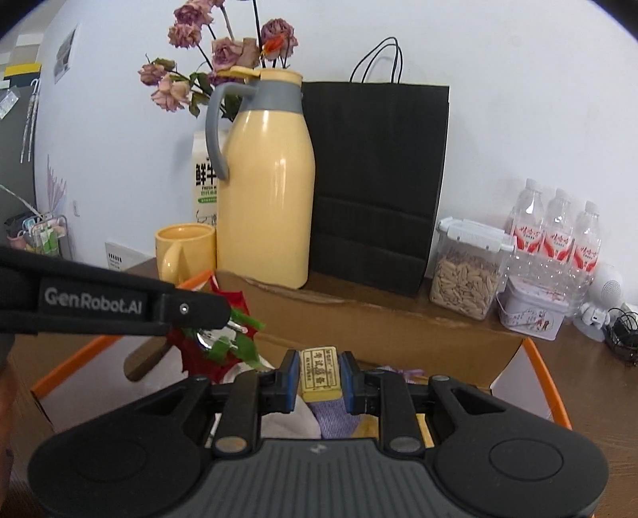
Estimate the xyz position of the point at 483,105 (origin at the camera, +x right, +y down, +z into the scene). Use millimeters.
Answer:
(284, -317, 385)

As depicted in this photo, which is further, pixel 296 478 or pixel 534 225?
pixel 534 225

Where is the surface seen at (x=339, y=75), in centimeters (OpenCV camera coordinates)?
(3.8, -41.2, 46.6)

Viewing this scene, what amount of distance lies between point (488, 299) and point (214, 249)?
1.340 ft

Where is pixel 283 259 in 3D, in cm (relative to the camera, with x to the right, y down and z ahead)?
(-4.9, -3.7, 39.7)

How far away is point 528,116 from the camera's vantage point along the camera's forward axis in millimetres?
353

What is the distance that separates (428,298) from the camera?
17.71 inches

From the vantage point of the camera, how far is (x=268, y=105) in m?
0.322

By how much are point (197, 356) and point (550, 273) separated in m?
0.515

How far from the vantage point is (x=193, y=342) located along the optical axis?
15.2cm

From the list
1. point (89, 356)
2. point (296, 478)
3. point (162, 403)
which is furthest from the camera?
point (89, 356)

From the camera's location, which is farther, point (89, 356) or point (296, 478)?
point (89, 356)

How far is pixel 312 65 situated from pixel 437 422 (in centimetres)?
63.5

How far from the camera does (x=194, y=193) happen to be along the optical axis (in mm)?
472

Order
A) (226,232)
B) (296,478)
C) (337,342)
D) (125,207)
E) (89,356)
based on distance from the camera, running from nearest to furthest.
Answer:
(296,478) < (89,356) < (337,342) < (226,232) < (125,207)

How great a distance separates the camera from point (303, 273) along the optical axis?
1.442 ft

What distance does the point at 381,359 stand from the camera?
281 mm

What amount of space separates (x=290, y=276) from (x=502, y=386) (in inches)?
11.95

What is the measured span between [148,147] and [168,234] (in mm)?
567

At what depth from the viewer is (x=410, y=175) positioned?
0.390 m

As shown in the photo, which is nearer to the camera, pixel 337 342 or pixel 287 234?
pixel 337 342

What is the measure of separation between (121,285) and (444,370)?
27.6 cm

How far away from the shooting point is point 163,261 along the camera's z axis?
1.125 feet
